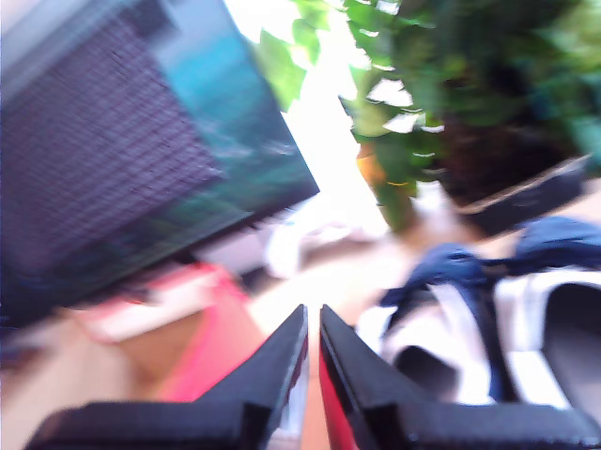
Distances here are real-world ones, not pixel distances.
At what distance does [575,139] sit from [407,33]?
0.206m

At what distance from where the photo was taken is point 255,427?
63mm

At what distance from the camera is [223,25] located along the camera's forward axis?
16.67 inches

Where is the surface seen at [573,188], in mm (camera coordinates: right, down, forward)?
(258, -35, 416)

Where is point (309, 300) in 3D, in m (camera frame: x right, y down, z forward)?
(0.004, 0.094, 0.531)

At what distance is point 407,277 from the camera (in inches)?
12.02

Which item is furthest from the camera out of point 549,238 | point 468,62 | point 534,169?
point 534,169

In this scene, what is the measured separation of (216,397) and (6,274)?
677 mm

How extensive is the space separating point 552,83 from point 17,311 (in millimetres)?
752

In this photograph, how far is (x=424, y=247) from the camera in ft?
1.625

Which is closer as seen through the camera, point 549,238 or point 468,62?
point 549,238

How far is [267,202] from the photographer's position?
488mm

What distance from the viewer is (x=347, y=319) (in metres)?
0.451

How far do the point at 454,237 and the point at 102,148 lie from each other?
1.370 feet

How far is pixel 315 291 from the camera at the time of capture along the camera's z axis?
54.1 centimetres

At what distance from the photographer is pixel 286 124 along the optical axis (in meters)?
0.450

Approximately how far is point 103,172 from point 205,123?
14.9cm

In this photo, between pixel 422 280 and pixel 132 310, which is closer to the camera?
pixel 422 280

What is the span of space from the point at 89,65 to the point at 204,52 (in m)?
0.132

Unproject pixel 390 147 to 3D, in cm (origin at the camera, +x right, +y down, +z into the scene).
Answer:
(8.7, -8.0, 44.1)

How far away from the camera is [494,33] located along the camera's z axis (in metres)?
0.377

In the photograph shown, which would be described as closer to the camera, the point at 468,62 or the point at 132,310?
the point at 468,62

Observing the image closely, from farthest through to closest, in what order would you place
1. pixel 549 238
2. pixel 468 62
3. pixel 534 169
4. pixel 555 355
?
1. pixel 534 169
2. pixel 468 62
3. pixel 549 238
4. pixel 555 355
